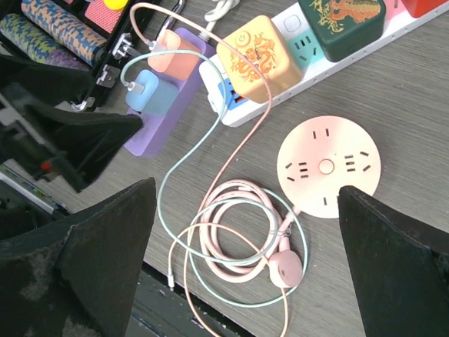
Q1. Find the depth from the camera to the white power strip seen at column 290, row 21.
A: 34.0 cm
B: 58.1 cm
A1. A

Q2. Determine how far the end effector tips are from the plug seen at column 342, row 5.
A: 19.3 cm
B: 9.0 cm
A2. A

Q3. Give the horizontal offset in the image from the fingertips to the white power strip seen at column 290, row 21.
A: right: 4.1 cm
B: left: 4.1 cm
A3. A

